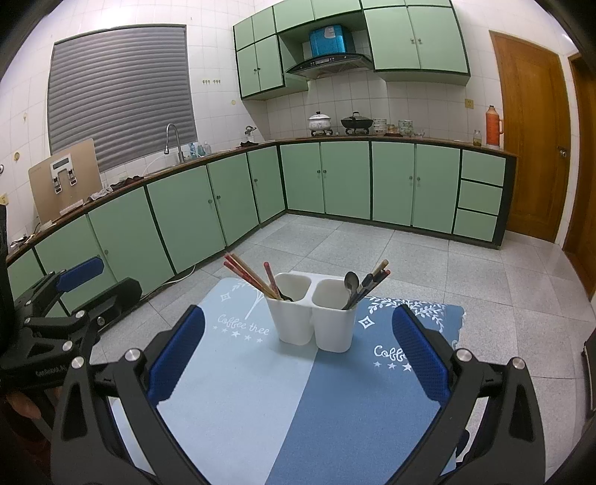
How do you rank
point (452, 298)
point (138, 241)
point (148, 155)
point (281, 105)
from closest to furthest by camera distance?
point (452, 298) < point (138, 241) < point (148, 155) < point (281, 105)

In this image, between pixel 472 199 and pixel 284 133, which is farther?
pixel 284 133

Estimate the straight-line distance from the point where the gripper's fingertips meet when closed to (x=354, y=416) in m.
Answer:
0.277

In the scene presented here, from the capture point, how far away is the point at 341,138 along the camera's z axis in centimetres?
177.3

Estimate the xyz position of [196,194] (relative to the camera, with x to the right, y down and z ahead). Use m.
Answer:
(-0.746, -0.361, 1.517)

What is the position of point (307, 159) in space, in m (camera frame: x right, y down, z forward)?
(0.082, -0.794, 2.054)

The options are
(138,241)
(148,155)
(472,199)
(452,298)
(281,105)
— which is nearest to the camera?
(452,298)

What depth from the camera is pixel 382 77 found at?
1.554 m

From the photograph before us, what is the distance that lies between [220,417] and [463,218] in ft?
6.289

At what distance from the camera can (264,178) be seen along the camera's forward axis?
210.8cm

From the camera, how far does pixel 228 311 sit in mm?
508

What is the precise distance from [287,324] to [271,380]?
0.349ft

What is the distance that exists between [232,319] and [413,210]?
5.565 ft

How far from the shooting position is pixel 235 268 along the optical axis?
1.032 ft

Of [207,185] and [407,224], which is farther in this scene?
[407,224]

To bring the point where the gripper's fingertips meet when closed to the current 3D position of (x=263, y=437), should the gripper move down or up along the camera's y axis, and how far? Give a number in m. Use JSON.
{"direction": "down", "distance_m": 0.252}

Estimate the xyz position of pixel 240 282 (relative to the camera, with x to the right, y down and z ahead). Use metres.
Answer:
(-0.159, 0.103, 0.603)

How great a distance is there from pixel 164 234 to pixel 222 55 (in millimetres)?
2120

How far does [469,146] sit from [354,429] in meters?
1.779

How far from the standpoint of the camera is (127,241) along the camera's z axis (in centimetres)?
116.6

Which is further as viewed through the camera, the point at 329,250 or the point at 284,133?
the point at 284,133

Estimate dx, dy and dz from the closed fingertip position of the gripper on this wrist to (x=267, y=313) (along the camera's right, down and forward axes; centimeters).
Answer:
(-7.2, 11.9, 36.3)

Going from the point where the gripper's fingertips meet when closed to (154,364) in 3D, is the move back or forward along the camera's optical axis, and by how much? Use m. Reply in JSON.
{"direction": "back", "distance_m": 0.064}

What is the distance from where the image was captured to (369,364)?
34.9 cm

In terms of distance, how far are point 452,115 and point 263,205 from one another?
2054mm

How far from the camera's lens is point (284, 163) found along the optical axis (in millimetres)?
2219

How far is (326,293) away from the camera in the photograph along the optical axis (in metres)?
0.381
